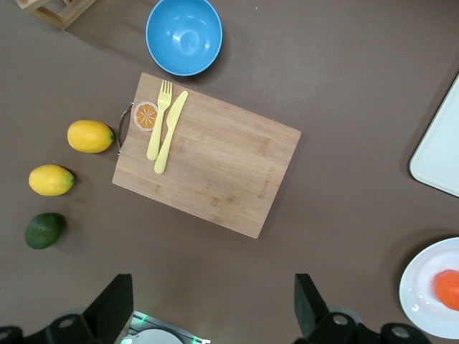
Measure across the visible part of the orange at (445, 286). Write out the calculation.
Real size ≈ 6.5 cm
Opposite edges: (445, 271), (445, 305)
Size in pixels = 305 − 271 = 34 px
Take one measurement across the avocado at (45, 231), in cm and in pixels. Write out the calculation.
Real size ≈ 6.6 cm
Opposite edges: (33, 219), (55, 241)
Size in pixels = √((55 − 33)² + (241 − 219)²) = 31 px
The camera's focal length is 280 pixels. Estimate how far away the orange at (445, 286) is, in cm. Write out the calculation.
Depth = focal length × real size / size in pixels = 280 × 6.5 / 34 = 53.5 cm
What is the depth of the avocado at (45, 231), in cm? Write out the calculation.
Depth = focal length × real size / size in pixels = 280 × 6.6 / 31 = 59.6 cm
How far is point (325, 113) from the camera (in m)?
0.531
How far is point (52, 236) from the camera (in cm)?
58.5
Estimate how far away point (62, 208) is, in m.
0.621
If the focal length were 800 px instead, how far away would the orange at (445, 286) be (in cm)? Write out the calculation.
Depth = focal length × real size / size in pixels = 800 × 6.5 / 34 = 152.9 cm
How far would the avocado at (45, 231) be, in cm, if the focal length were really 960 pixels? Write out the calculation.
Depth = focal length × real size / size in pixels = 960 × 6.6 / 31 = 204.4 cm
